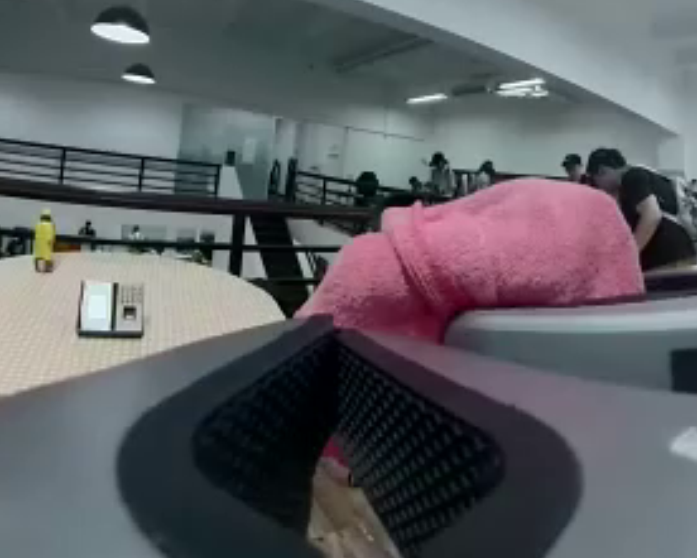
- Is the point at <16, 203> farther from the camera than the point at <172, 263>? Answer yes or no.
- Yes
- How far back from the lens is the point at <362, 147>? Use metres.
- 7.80 m or so.
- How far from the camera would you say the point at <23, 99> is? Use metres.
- The camera is 5.17 m from the point at <23, 99>.
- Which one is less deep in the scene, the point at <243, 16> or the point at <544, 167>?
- That would be the point at <243, 16>.
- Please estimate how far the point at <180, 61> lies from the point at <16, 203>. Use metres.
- They're about 4.29 m apart.
